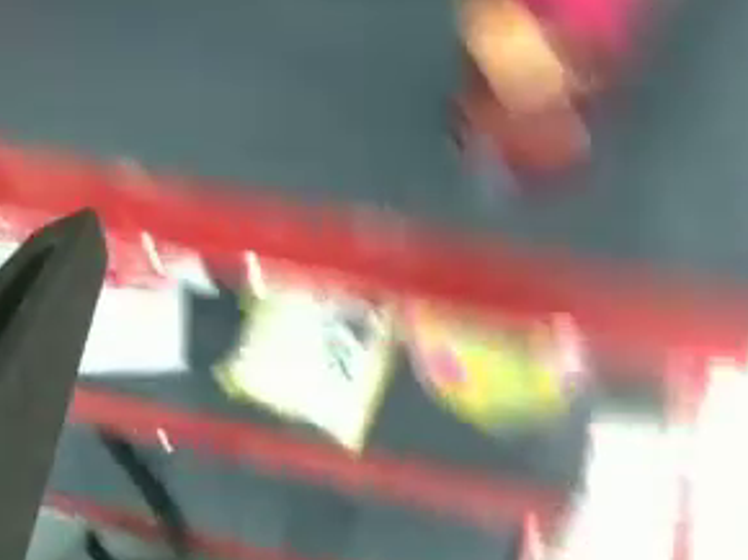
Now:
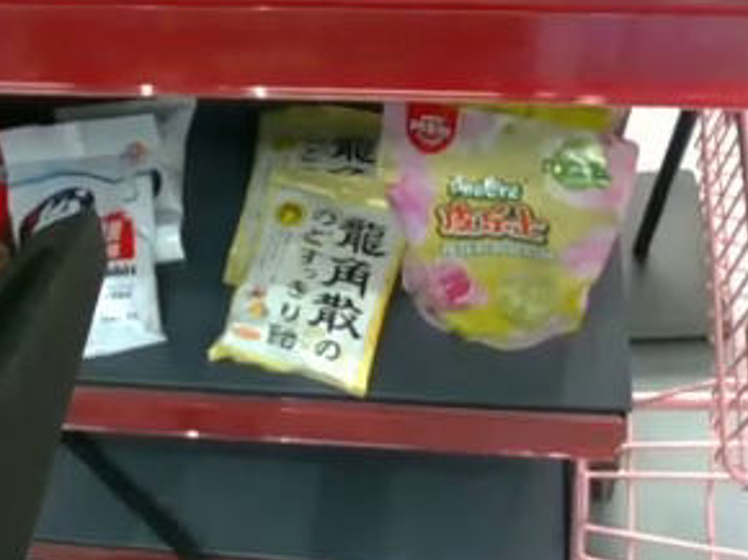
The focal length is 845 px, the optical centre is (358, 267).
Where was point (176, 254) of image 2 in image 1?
[211, 291]
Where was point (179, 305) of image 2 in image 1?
[198, 329]
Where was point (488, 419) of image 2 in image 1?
[458, 480]
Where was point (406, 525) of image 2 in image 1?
[373, 529]
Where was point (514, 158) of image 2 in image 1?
hidden
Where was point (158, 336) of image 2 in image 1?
[176, 356]
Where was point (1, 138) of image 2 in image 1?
hidden
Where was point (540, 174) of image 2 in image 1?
hidden
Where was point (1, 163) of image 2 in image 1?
hidden
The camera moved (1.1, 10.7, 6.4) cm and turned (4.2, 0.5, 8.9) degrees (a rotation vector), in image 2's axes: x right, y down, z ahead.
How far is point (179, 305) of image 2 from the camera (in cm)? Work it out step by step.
In image 1: (198, 329)
Lens distortion: small
Without the rotation = (198, 329) rotated by (-4.2, -0.5, -8.9) degrees = (205, 417)
Shift in y = 417 - 305 = 112 px
Pixels from centre = 417 - 267 = 150 px
Depth = (focal length × move down - pixels from centre × move ahead) / shift = (845 × 10.7 - 150 × 6.4) / 112 = (9041.5 - 960) / 112 = 8081.5 / 112 = 72.2 cm
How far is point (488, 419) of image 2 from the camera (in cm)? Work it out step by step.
In image 1: (458, 480)
Lens distortion: small
Without the rotation = (458, 480) rotated by (-4.2, -0.5, -8.9) degrees = (490, 529)
Shift in y = 529 - 419 = 110 px
Pixels from centre = 529 - 267 = 262 px
Depth = (focal length × move down - pixels from centre × move ahead) / shift = (845 × 10.7 - 262 × 6.4) / 110 = (9041.5 - 1676.8) / 110 = 7364.7 / 110 = 67.0 cm
